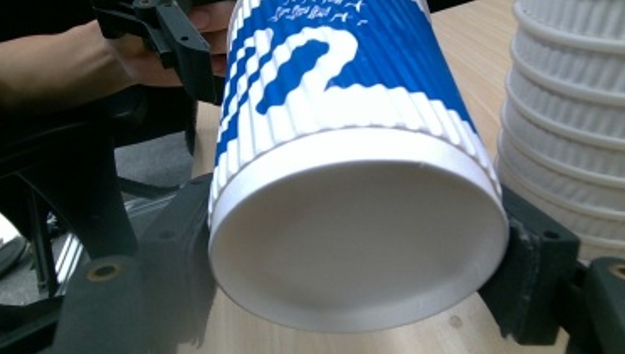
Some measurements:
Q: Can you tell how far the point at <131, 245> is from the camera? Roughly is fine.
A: The estimated depth of the point at <131, 245> from the camera is 54cm.
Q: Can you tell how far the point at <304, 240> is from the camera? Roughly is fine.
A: The estimated depth of the point at <304, 240> from the camera is 7cm.
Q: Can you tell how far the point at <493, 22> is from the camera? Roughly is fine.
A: The estimated depth of the point at <493, 22> from the camera is 43cm.
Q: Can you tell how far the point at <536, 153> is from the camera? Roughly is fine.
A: The estimated depth of the point at <536, 153> from the camera is 13cm.
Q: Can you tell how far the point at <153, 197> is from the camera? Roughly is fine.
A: The estimated depth of the point at <153, 197> from the camera is 138cm.
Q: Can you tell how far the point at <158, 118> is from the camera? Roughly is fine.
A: The estimated depth of the point at <158, 118> from the camera is 154cm.
